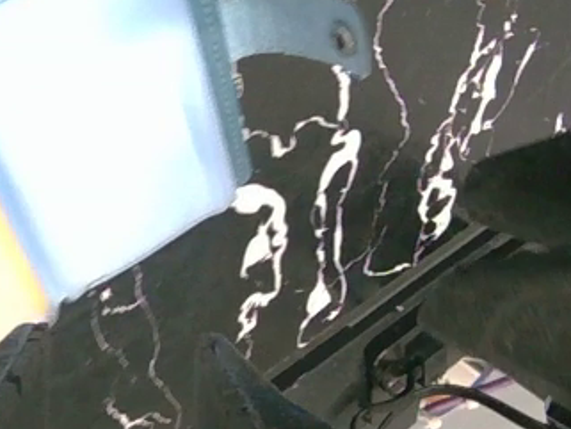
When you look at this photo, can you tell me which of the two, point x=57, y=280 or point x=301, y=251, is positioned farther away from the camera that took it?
Point x=301, y=251
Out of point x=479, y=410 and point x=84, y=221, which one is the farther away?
Point x=479, y=410
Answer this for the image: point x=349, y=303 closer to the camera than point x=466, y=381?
Yes
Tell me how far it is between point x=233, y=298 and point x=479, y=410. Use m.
0.325 m
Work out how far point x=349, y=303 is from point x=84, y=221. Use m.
0.188 m
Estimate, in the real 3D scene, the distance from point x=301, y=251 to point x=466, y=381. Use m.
0.240 m
